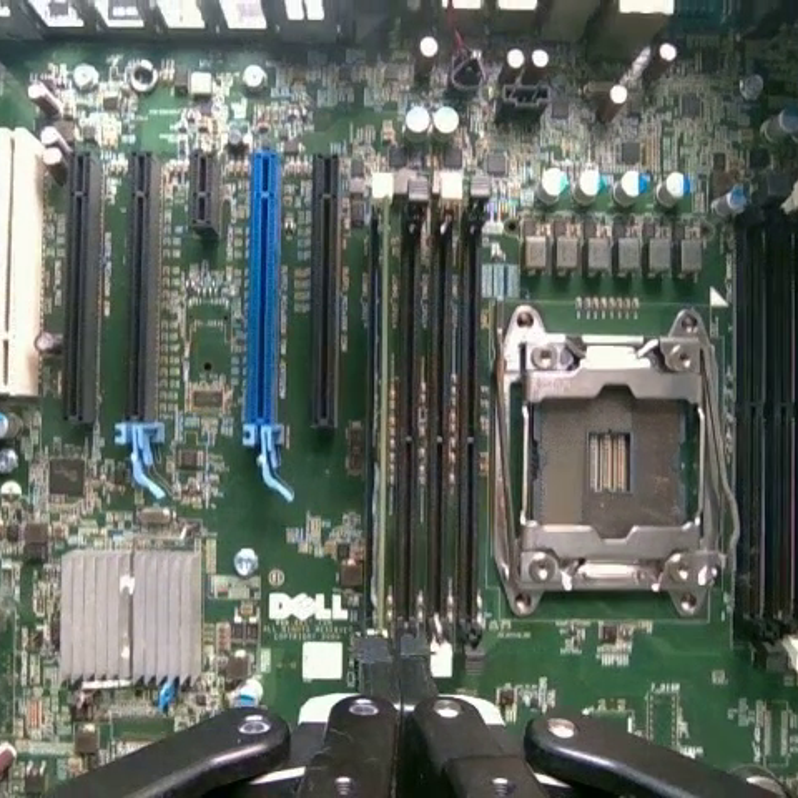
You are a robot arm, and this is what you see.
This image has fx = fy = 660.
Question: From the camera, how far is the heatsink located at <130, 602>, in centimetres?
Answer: 21.4 centimetres.

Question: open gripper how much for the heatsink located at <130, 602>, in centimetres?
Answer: 4.5 centimetres.

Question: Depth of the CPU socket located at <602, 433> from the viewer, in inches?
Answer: 8.6 inches.

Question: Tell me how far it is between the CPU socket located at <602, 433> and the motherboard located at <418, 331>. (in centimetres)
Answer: 7.1 centimetres.

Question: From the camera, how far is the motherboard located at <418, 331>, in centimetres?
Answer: 22.1 centimetres.

